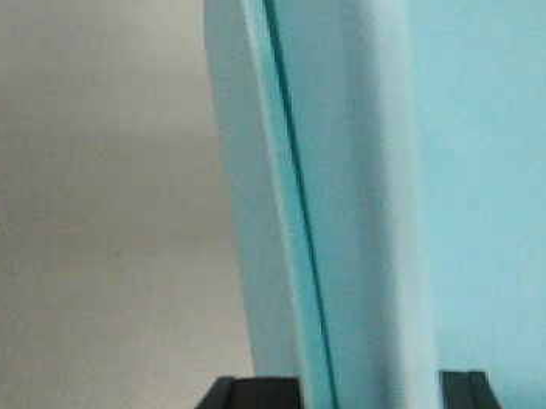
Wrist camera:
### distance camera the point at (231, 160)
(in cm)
18.6

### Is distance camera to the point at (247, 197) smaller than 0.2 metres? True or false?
true

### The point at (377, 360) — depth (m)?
0.077

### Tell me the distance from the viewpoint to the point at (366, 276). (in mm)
78

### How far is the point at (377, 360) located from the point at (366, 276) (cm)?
0.9

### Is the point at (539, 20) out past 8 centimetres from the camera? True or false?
true

